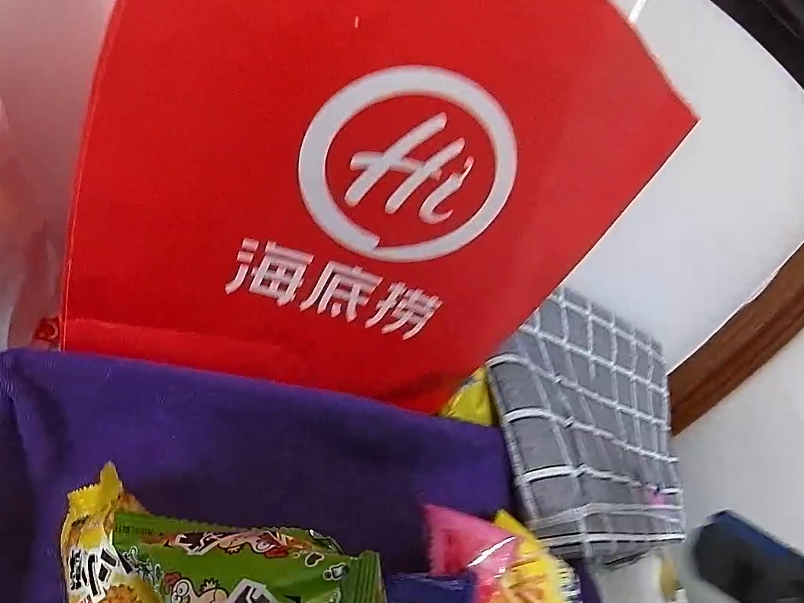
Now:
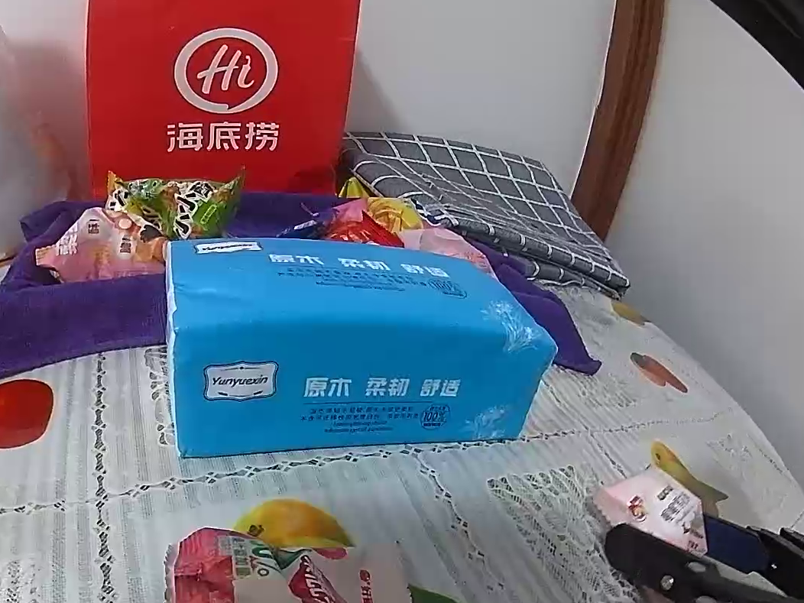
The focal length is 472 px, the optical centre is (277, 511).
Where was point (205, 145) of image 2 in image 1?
[299, 299]
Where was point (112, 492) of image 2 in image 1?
out of view
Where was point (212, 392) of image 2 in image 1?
out of view
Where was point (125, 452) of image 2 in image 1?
out of view
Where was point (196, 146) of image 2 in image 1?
[283, 296]
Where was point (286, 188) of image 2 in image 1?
[394, 391]
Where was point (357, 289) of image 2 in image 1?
out of view
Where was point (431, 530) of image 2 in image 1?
out of view
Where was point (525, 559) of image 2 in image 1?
out of view
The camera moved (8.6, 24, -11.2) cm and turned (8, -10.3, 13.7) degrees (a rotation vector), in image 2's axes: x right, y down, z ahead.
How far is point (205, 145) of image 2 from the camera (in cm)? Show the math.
Match in image 1: (299, 299)
Lens distortion: too large to triangulate
Depth by eye: about 30.3 cm
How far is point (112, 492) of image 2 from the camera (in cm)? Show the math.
Match in image 1: out of view, so can't triangulate
Depth by eye: about 15.8 cm
